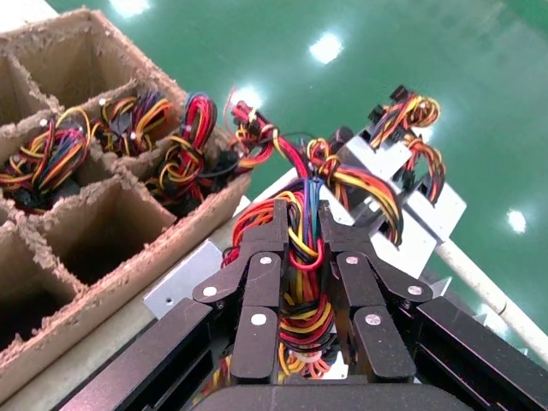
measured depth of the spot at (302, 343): 14.9 cm.
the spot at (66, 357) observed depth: 30.1 cm.
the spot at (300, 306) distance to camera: 14.7 cm.
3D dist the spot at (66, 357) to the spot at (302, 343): 24.6 cm.
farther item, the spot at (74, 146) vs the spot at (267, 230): The spot at (74, 146).
